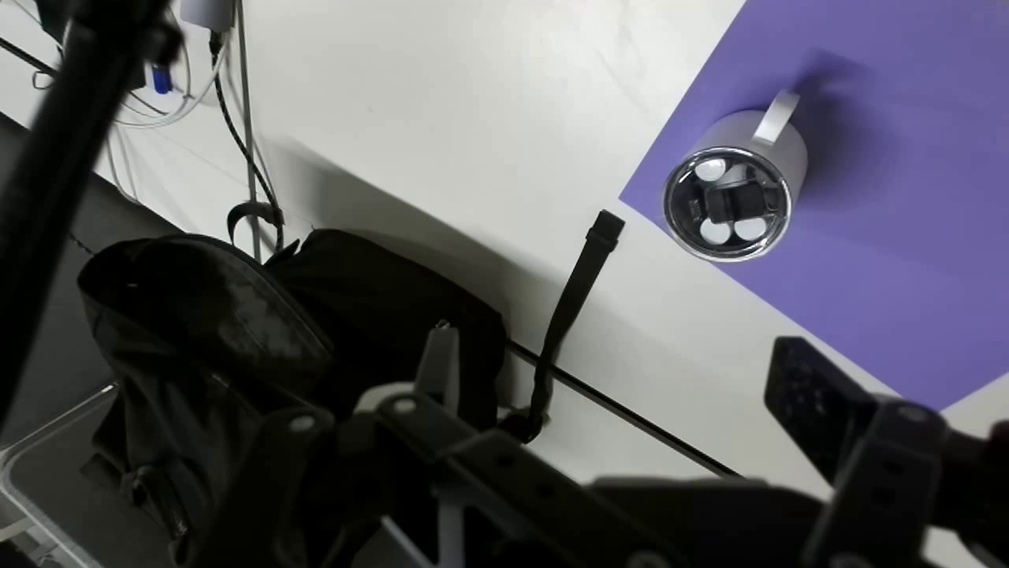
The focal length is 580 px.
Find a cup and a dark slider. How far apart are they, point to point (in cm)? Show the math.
Cup: pixel (776, 139), depth ≈ 37.7 cm
Dark slider: pixel (735, 201), depth ≈ 39.5 cm
Gap across the image ≈ 4.3 cm
Depth gap = 39.5 - 37.7 = 1.8 cm
Total distance = √(gap across the image² + depth gap²) = √(4.3² + 1.8²) = 4.7 cm
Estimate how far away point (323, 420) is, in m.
0.109
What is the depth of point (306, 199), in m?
0.782
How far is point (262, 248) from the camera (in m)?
0.893
